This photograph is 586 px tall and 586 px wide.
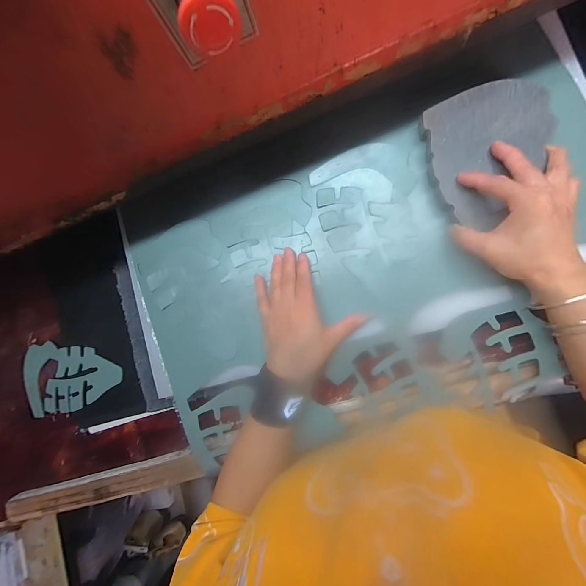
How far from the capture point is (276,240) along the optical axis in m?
0.352

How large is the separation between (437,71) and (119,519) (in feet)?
4.340

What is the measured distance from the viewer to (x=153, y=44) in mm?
203

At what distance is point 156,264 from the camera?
0.383 metres

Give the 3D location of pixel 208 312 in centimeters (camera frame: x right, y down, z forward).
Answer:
(-11.2, 2.6, 36.7)

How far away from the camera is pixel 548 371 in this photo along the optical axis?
0.977 feet

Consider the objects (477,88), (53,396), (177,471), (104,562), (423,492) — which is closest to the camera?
(423,492)

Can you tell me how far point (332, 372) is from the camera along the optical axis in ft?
1.110

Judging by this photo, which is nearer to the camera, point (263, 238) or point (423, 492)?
point (423, 492)

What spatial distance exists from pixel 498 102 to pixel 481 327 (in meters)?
0.240

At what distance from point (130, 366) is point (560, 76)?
0.657 metres

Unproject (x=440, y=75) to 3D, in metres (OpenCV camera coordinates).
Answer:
(0.165, -0.245, 0.310)

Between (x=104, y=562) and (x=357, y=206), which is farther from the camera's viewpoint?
(x=104, y=562)

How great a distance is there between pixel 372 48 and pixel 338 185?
12.7 cm

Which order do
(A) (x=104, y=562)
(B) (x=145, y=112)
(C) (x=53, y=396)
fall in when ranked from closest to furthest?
(B) (x=145, y=112) → (C) (x=53, y=396) → (A) (x=104, y=562)

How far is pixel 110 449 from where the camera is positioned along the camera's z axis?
43.0 centimetres

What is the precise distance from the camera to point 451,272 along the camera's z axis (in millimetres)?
309

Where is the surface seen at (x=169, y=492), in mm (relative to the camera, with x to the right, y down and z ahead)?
(-475, 772, 1068)

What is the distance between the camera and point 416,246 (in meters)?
0.318

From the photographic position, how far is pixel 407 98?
314 millimetres

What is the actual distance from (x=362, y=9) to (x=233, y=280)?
0.287m

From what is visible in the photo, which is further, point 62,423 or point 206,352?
point 62,423

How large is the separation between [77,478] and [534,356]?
64.3 centimetres
